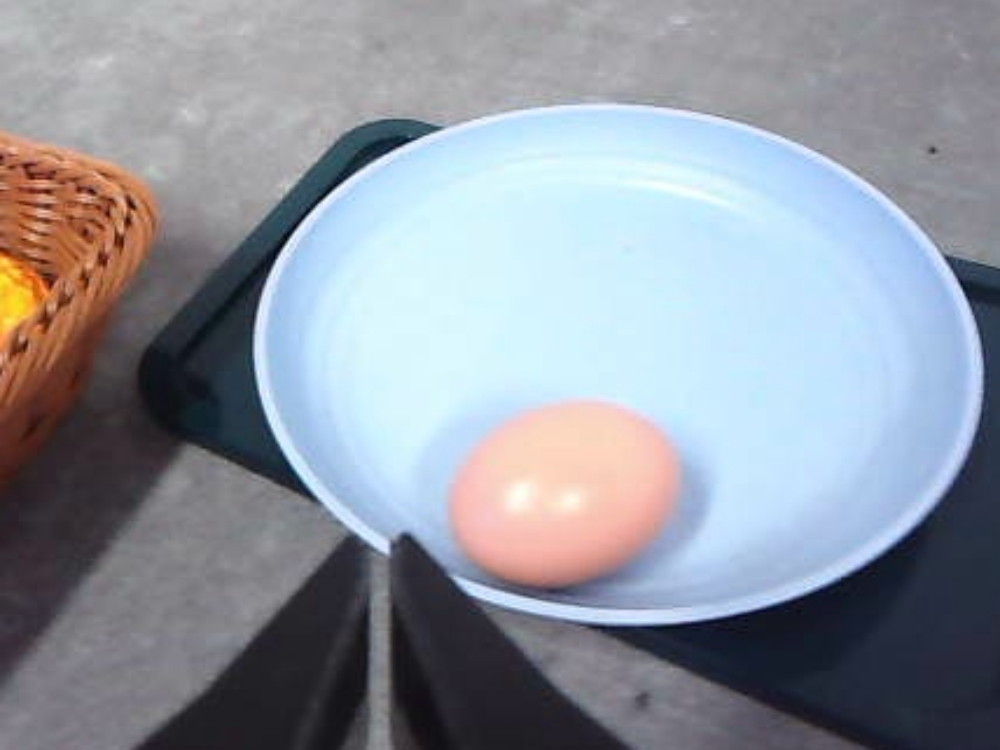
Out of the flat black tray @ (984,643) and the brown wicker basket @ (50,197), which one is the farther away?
the brown wicker basket
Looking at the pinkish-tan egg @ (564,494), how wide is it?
5.8 centimeters
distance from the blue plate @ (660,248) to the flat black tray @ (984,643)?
14.8 centimeters
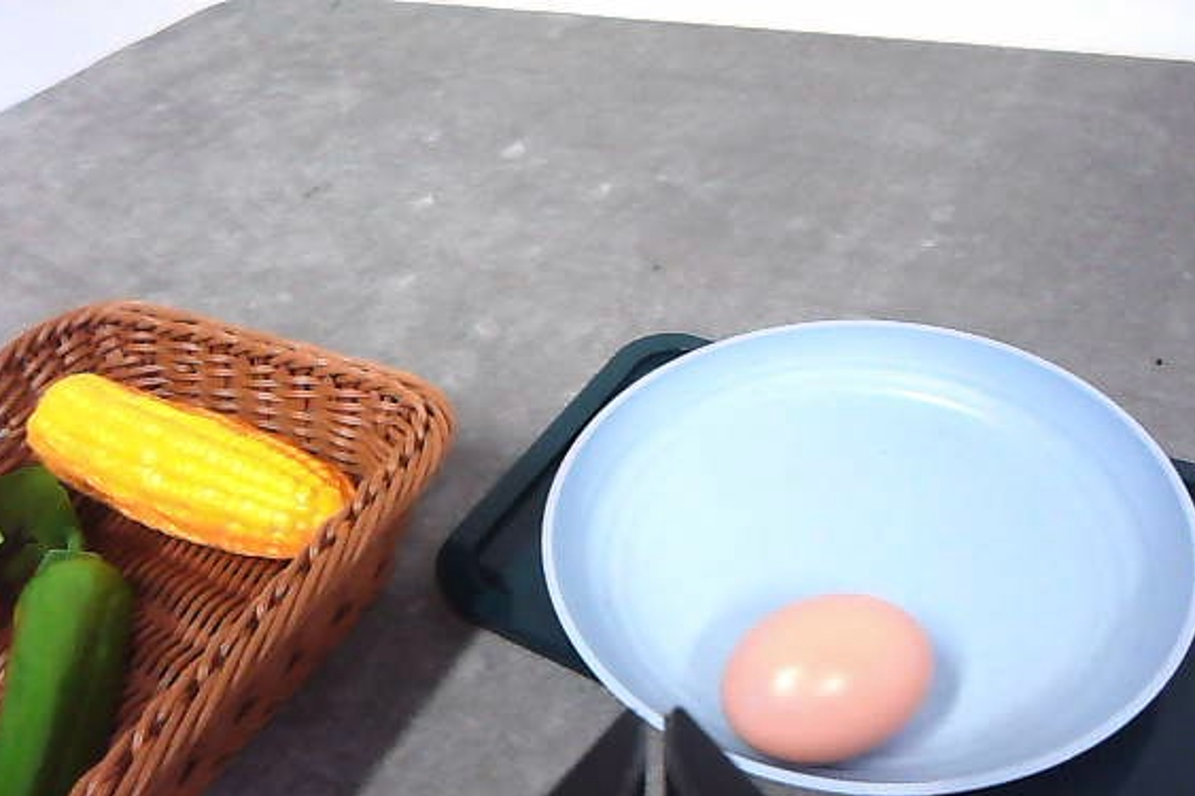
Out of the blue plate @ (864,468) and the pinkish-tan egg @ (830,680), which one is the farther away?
the blue plate
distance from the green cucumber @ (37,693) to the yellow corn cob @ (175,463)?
8.4 centimeters
